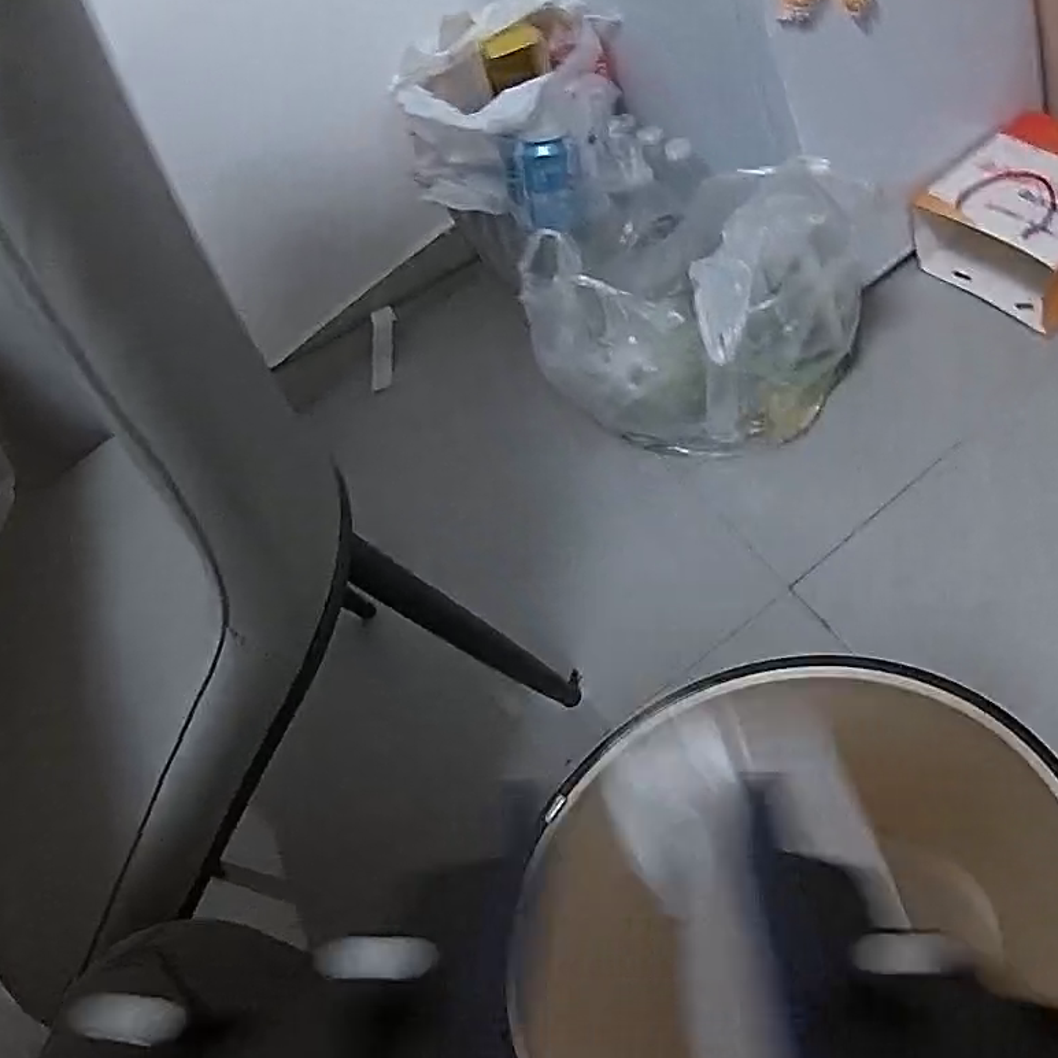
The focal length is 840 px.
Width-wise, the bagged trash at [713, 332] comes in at 34.4 centimetres.
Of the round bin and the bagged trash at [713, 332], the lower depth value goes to the round bin.
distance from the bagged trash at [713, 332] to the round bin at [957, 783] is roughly 53.0 centimetres
